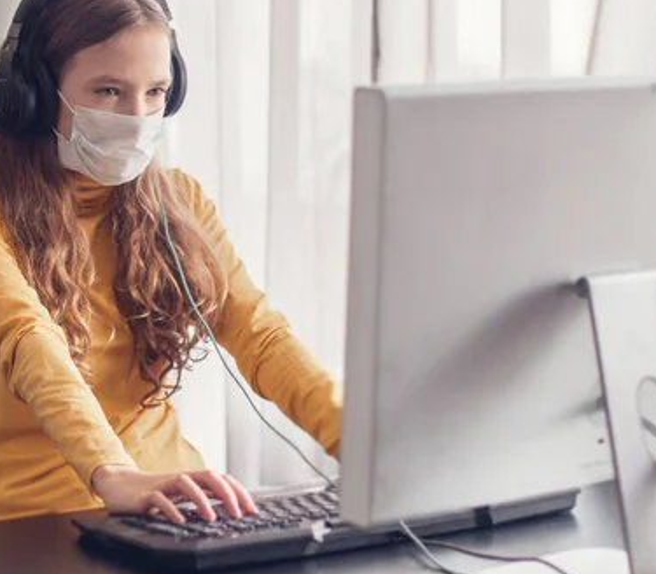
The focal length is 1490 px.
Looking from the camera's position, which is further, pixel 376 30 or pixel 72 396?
pixel 376 30

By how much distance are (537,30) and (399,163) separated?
116 centimetres

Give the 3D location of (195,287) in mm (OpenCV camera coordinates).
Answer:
(-158, 1, 1771)

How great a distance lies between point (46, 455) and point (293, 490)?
0.37 m

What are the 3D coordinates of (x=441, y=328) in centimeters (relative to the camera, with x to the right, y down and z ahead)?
(8, 3, 105)

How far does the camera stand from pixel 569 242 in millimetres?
1091

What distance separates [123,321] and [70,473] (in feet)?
0.68

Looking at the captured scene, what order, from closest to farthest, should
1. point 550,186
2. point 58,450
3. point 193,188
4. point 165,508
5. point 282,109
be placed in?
point 550,186
point 165,508
point 58,450
point 193,188
point 282,109

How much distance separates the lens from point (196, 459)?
5.98 ft

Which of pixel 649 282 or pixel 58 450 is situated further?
pixel 58 450

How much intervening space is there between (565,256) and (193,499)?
0.41 m

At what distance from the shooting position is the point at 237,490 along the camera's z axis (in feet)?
4.30

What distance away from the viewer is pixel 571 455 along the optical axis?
1.14m

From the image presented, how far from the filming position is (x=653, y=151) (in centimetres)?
111

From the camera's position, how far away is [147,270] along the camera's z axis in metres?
1.76

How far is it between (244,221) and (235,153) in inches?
4.5

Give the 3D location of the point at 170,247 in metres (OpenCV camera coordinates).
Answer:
(-0.19, -0.05, 1.77)

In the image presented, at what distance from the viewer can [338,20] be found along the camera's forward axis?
239 centimetres

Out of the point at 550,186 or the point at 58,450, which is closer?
the point at 550,186

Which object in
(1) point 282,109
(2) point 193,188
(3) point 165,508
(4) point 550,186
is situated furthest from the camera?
(1) point 282,109

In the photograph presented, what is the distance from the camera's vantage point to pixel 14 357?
1514mm

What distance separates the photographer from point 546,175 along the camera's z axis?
1061 mm

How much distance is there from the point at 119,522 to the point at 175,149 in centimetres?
122
